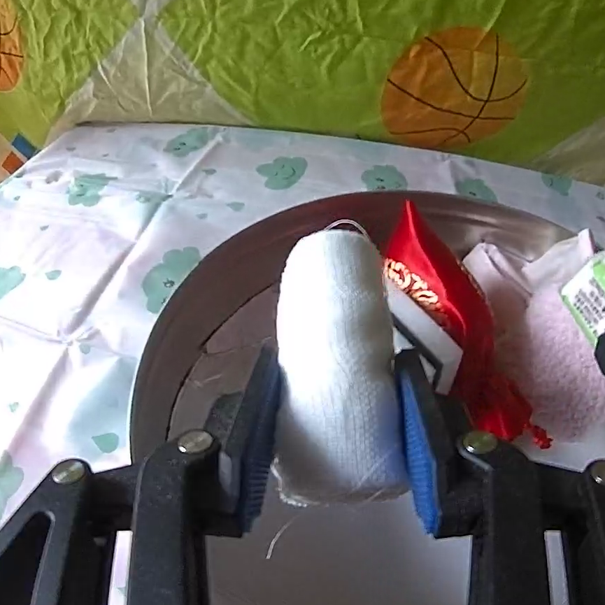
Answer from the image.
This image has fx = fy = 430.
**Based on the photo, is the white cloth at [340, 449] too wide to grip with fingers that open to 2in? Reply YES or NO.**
NO

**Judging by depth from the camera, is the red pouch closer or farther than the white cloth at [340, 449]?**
farther

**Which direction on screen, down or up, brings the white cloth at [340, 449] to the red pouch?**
up

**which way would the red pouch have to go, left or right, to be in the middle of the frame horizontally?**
left

